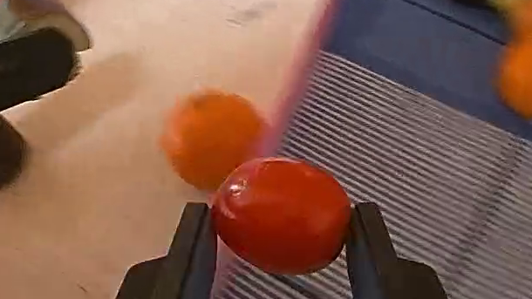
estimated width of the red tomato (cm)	2.9
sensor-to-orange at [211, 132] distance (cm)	19.0
